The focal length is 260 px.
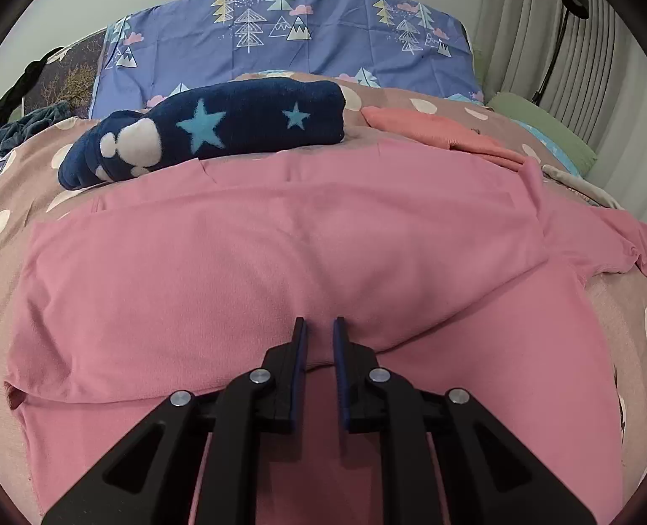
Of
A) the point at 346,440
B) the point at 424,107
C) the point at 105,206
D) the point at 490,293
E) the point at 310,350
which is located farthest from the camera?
the point at 424,107

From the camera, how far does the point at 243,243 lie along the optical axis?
140 mm

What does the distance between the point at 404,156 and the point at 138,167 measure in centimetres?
28.6

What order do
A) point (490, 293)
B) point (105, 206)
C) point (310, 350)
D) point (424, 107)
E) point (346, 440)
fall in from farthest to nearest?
point (424, 107) → point (105, 206) → point (490, 293) → point (310, 350) → point (346, 440)

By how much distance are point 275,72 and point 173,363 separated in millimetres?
644

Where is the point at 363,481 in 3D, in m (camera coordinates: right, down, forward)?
(0.016, 0.085, 0.073)

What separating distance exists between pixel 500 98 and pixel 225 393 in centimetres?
137.8

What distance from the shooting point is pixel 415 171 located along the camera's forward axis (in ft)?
0.661

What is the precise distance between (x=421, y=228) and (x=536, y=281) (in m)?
0.096

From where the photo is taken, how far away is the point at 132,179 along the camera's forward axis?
196 mm

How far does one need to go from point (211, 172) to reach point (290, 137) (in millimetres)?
91

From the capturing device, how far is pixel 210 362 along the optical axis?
0.319ft

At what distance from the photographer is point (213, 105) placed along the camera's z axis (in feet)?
0.682

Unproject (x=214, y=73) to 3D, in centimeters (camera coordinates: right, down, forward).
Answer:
(-33.5, -58.9, 59.2)

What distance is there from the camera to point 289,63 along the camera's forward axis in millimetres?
642

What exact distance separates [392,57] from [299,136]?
2.705ft

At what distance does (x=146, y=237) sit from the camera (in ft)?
0.451

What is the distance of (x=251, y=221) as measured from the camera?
151 mm

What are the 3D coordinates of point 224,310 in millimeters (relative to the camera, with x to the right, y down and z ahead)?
(-46, 23, 114)

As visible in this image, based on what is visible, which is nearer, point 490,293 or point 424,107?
point 490,293

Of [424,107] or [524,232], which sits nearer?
[524,232]

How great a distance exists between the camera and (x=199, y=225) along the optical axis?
0.480ft
